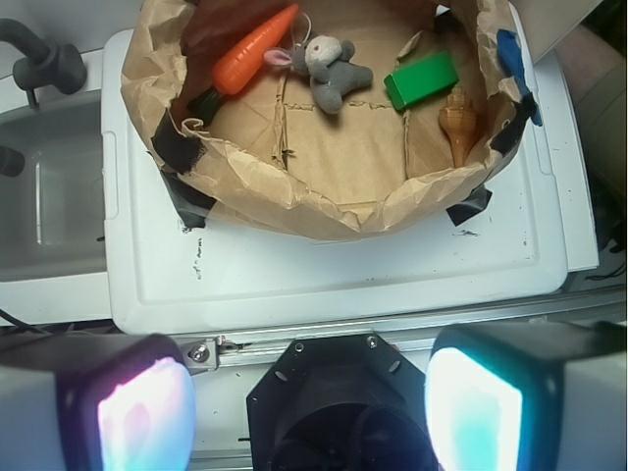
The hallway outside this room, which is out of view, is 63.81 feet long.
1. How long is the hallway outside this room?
The hallway outside this room is 63.81 feet long.
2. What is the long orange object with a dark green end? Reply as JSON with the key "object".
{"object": "toy carrot"}
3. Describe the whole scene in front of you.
An open brown paper bag, held with pieces of dark tape, sits on a white plastic surface with several small items inside it. A grey sink with a dark faucet is on the left, and my dark gripper parts with bright glowing areas show along the bottom.
4. Distance, the white tray at <323, 265> to the green block at <420, 81>?
6.9 inches
5. What's the depth of the white tray at <323, 265> in this frame?
11.0 inches
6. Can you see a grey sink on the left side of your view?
Yes, there is a grey sink on the left.
7. Please determine how far apart pixel <208, 184> and pixel <62, 286> are.
8.5 inches
8. If I'm looking through this camera, how far away is the seashell at <457, 123>?
10.3 inches
